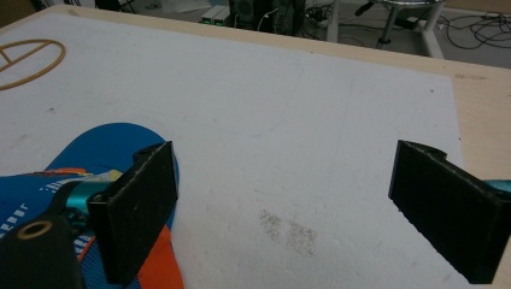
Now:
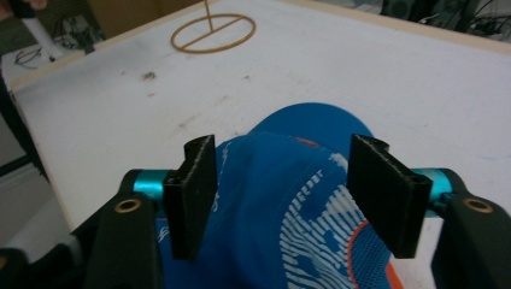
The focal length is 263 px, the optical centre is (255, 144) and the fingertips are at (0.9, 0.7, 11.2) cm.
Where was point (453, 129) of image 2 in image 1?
[235, 117]
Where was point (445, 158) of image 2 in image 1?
[225, 144]
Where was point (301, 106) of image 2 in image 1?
[101, 128]
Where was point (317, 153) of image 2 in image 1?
[37, 185]
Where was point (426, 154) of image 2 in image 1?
[211, 144]
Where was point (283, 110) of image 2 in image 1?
[83, 135]
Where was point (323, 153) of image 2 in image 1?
[43, 184]
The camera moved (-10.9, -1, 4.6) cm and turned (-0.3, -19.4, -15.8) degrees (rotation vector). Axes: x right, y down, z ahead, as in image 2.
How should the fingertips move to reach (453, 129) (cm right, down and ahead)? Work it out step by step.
In image 1: (235, 117)
Lens distortion: small
Corrected for the turn = (235, 117) rotated by (0.3, 19.4, 15.8) degrees = (333, 123)
Disparity in x = 333 - 453 = -120 px
Pixels from centre = 333 - 255 = 78 px
Depth = (focal length * move right - pixels from centre * move ahead) / disparity = (263 * (-10.9) - 78 * 4.6) / (-120) = (-2866.7 - 358.8) / (-120) = -3225.5 / (-120) = 26.9 cm
Right of the camera: about 20.5 cm
Down from the camera: about -1.5 cm
Offset = (right, down, depth) - fingertips = (20.5, -1.5, 26.9) - (0.9, 0.7, 11.2) = (19.6, -2.2, 15.7) cm
Between the fingers? no
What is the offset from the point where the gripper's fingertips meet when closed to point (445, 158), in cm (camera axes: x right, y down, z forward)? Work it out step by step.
In image 1: (225, 144)
Lens distortion: small
Corrected for the turn = (225, 144) rotated by (0.3, 19.4, 15.8) degrees = (315, 147)
Disparity in x = 315 - 445 = -130 px
Pixels from centre = 315 - 255 = 60 px
Depth = (focal length * move right - pixels from centre * move ahead) / disparity = (263 * (-10.9) - 60 * 4.6) / (-130) = (-2866.7 - 276) / (-130) = -3142.7 / (-130) = 24.2 cm
Right of the camera: about 17.7 cm
Down from the camera: about 1.3 cm
Offset = (right, down, depth) - fingertips = (17.7, 1.3, 24.2) - (0.9, 0.7, 11.2) = (16.8, 0.6, 13.0) cm
Between the fingers? no
